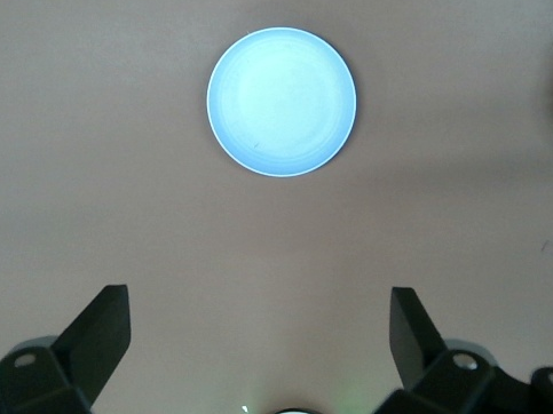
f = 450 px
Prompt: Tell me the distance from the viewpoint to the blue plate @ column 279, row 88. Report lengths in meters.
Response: 0.604

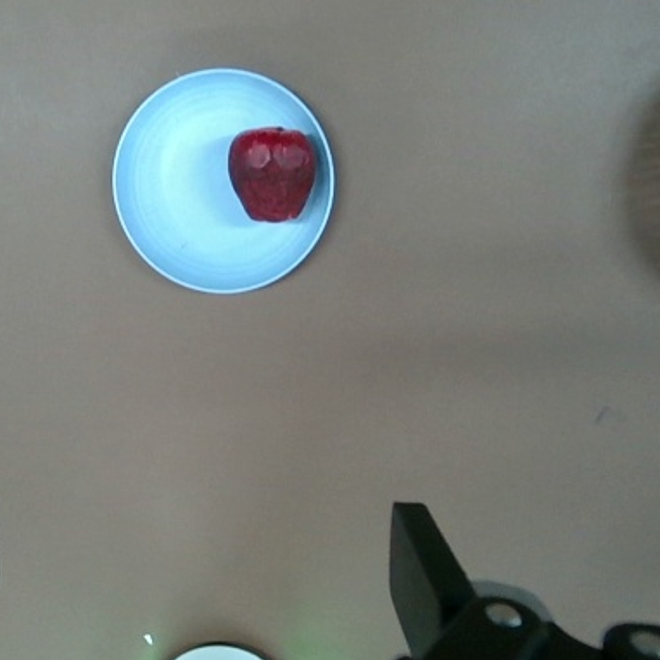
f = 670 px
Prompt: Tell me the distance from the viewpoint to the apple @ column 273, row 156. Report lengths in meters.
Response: 0.543

